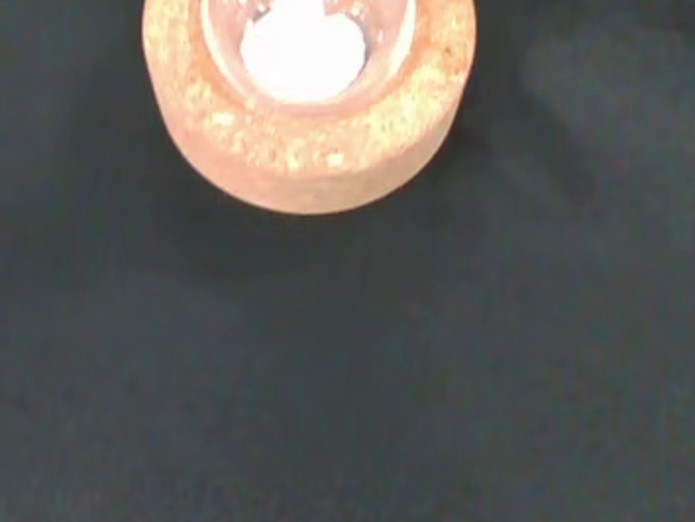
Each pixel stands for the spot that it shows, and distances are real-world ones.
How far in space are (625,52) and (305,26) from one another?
0.09m

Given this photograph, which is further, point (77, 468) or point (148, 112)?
point (148, 112)

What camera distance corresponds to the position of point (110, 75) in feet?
1.00

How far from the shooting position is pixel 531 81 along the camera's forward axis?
1.026 ft

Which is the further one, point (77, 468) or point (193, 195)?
point (193, 195)

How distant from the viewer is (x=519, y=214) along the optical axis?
30.2cm

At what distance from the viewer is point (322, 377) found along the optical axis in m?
0.29

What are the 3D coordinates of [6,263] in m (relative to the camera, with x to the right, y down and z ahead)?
(-0.083, 0.001, 0.290)

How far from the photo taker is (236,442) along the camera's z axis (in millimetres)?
282

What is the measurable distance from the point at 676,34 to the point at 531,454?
0.12 metres

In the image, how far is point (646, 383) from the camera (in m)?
0.29

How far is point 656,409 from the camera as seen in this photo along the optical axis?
290 millimetres

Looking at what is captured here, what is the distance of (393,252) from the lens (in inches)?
11.70

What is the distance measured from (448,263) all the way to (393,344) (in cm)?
2.5

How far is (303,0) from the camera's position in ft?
0.86

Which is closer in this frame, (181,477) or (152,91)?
(181,477)

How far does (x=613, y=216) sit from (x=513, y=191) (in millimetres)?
25

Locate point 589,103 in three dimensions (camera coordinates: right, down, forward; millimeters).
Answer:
(62, -41, 312)

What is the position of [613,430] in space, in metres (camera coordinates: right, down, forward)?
(0.062, 0.040, 0.288)

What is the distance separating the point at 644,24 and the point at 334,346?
0.12 meters
